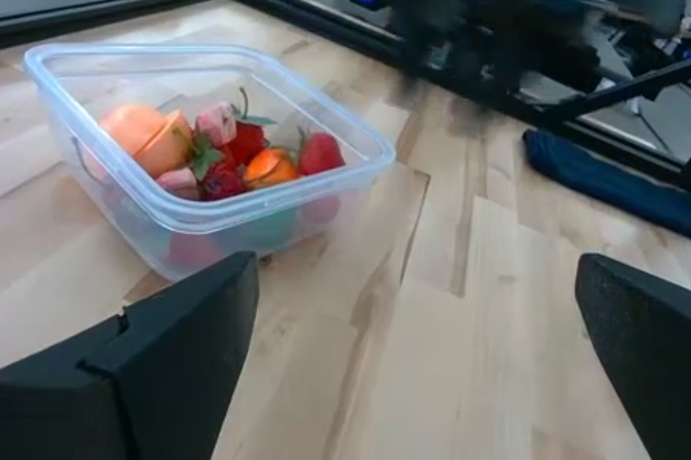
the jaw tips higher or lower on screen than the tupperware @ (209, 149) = lower
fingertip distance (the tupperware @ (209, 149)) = 247 mm
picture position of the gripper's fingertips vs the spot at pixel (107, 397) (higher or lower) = higher
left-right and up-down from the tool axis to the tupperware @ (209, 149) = 117 mm to the left, 33 mm down
